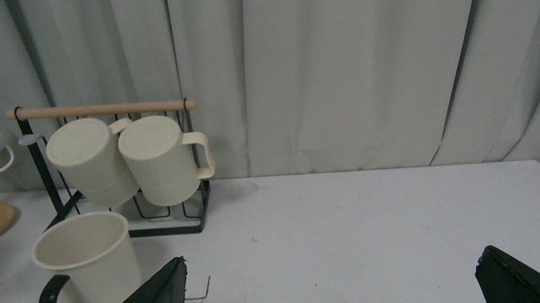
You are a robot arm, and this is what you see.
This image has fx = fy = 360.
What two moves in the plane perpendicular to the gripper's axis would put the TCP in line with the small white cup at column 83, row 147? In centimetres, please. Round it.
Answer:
25 centimetres to the left; 11 centimetres down.
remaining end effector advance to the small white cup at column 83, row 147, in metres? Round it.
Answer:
0.31 metres.
